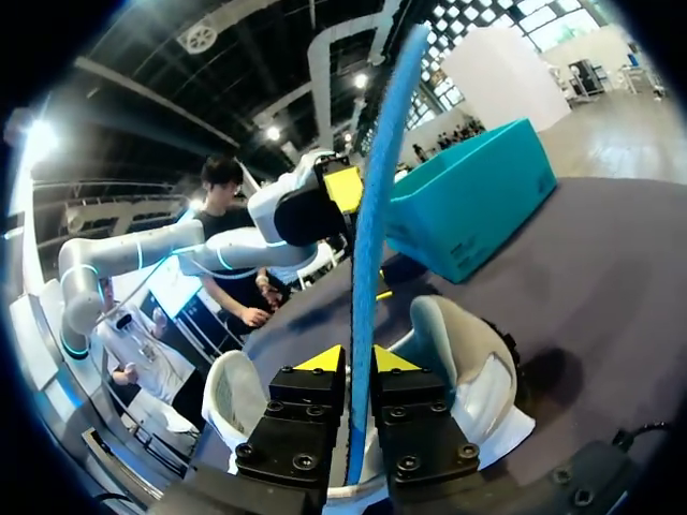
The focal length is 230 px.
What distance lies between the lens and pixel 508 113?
3487 millimetres

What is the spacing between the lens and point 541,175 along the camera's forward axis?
10.78 inches

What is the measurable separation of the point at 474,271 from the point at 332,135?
775.7 centimetres

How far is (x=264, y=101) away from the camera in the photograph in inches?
176.23

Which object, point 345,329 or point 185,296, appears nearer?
point 345,329

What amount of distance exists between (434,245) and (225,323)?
135.55 inches

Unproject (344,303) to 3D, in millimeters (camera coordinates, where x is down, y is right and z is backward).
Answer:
(89, -33, -504)

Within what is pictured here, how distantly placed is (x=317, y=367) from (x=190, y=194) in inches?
293.25

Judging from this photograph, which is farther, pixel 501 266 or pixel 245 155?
pixel 245 155

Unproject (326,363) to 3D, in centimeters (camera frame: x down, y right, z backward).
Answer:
(4.5, -1.4, -9.4)

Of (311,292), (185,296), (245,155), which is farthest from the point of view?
(245,155)

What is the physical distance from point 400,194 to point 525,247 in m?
0.415

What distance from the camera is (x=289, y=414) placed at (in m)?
0.064

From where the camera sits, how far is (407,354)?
0.440 feet

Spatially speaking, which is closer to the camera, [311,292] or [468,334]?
[468,334]

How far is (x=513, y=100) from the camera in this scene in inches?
122.73

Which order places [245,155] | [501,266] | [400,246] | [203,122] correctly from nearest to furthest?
[501,266] → [400,246] → [203,122] → [245,155]

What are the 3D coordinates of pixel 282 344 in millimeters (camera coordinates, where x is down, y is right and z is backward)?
(206, -192, -526)

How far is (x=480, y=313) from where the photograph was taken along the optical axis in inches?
8.73

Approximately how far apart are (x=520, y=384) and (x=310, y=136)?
7.876 meters

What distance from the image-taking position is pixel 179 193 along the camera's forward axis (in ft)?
15.815

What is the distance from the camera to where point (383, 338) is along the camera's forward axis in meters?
0.304

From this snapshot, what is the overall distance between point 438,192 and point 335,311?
0.343 m
